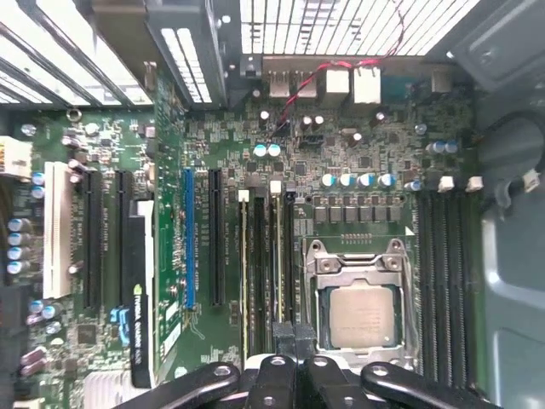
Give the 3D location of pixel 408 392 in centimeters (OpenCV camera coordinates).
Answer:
(3.7, 4.9, 9.0)

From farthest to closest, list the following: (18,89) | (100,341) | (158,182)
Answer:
1. (100,341)
2. (18,89)
3. (158,182)

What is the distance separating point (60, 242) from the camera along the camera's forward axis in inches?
8.23

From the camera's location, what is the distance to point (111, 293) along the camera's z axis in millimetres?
223

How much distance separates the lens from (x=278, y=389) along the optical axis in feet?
0.296

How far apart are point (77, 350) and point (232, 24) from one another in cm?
22.2

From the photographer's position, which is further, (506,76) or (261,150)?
(261,150)

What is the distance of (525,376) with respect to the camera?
20.5 cm

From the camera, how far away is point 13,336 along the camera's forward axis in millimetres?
202

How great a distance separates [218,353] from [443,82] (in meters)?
0.232

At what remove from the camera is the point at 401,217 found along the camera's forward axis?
237 mm

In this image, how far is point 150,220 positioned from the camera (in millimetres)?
159

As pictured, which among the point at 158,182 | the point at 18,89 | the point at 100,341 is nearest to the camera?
the point at 158,182

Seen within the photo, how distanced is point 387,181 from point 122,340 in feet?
0.651

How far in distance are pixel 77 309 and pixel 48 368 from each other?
42mm

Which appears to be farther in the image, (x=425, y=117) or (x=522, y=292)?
(x=425, y=117)

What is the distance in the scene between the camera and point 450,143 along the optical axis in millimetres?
234

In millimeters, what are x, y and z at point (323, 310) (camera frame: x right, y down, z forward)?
(35, 68, 228)

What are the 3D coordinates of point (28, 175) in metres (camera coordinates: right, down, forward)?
(-0.161, -0.022, 0.221)

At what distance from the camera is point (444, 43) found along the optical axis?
190 mm

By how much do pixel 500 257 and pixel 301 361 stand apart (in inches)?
7.06

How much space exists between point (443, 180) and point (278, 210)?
0.364 feet
